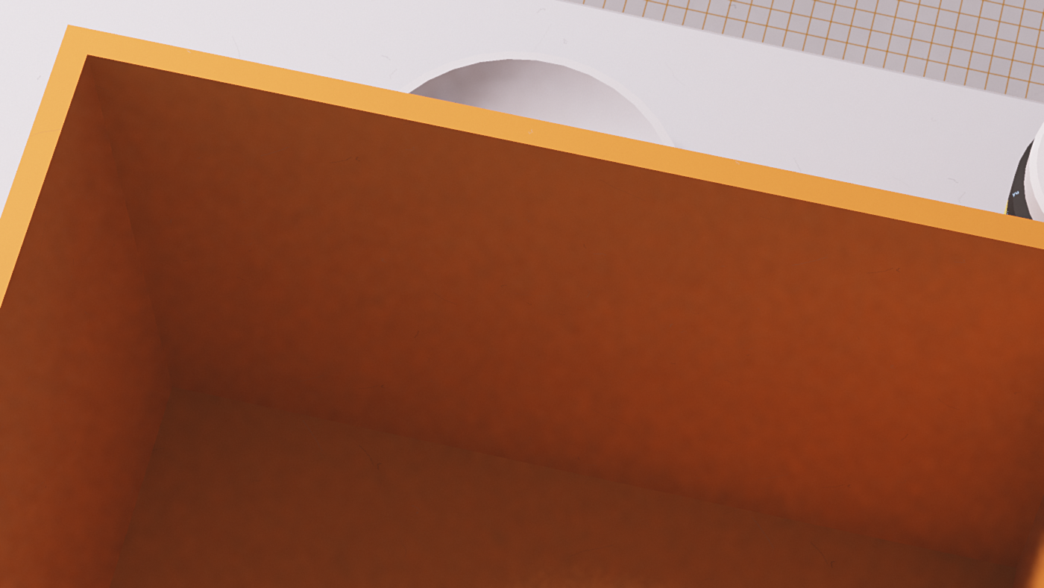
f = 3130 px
the spot at pixel (807,515) depth: 101.4 cm.
depth of the spot at pixel (257,368): 101.3 cm.
camera depth of the spot at pixel (1030,156): 96.2 cm.
camera-nearest of the spot at pixel (581,1) and the spot at pixel (479,25): The spot at pixel (479,25).
